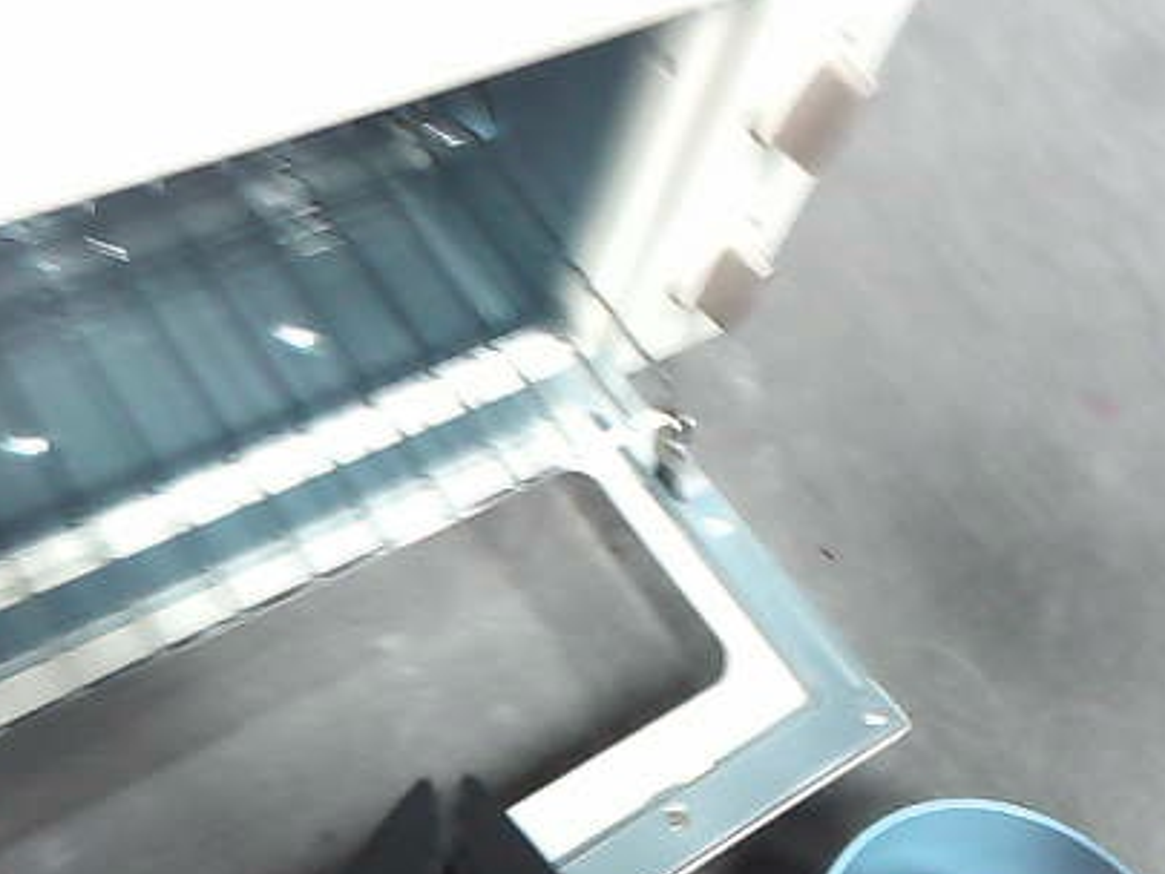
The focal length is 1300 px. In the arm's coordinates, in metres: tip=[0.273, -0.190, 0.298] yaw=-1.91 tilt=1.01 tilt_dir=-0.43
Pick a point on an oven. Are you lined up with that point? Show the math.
Oven: at (84, 67)
Going straight down, the gripper lands: below the image
Offset right in the image ≈ -0.067 m
Offset up in the image ≈ 0.177 m
Image right, in the arm's axes = (cos(yaw), sin(yaw)) = (cos(-1.91), sin(-1.91)) = (-0.333, -0.943)
Image up, in the arm's axes = (-sin(yaw), cos(yaw)) = (0.943, -0.333)
Move = offset right × image right + offset up × image up = -0.067 × (-0.333, -0.943) + 0.177 × (0.943, -0.333) = (0.189, 0.004) m
Target = tip + move = (0.273, -0.190) + (0.189, 0.004) = (0.462, -0.186) m
Length of the move = √(0.189² + 0.004²) = 0.189 m
Lined up (within 0.02 m)? 0.189 ≥ 0.02, so no
